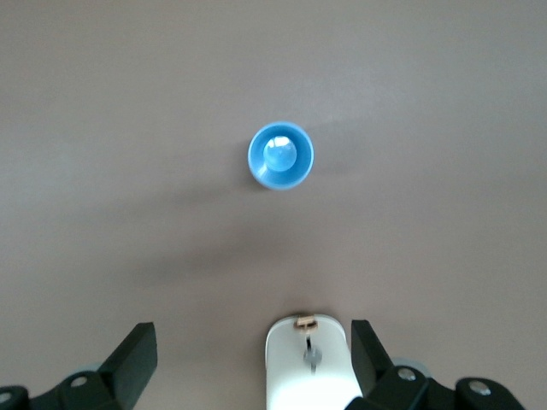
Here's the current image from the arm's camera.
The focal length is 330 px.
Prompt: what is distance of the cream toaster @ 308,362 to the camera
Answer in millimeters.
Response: About 458mm.

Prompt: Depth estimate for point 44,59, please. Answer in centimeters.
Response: About 49.3cm.

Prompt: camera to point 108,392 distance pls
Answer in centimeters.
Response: About 10.7cm.

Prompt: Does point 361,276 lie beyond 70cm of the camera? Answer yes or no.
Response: No.

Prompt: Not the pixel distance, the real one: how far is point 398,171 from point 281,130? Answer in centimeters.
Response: About 20.5cm.

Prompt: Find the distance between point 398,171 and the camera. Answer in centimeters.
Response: About 51.8cm.

